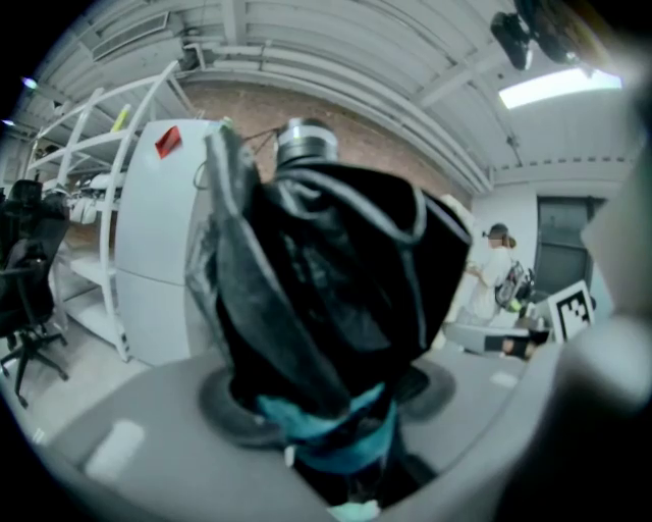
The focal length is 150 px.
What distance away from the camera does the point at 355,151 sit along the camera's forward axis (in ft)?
4.29

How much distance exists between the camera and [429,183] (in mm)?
1640

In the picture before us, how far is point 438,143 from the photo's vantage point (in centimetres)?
128.3

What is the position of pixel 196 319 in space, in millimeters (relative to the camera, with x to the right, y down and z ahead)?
(-822, 365, 762)

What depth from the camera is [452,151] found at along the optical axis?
4.283 ft

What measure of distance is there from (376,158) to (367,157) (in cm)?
11.3

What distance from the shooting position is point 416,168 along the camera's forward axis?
1546 millimetres

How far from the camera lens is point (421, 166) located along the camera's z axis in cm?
156.4

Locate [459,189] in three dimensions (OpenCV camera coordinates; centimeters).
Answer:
(213.5, -116.7, 186.4)

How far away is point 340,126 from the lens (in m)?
1.22

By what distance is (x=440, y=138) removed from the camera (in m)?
1.20

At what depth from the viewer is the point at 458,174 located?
165.2 centimetres

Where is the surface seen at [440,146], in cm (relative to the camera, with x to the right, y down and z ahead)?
(135.6, -137.7, 131.6)
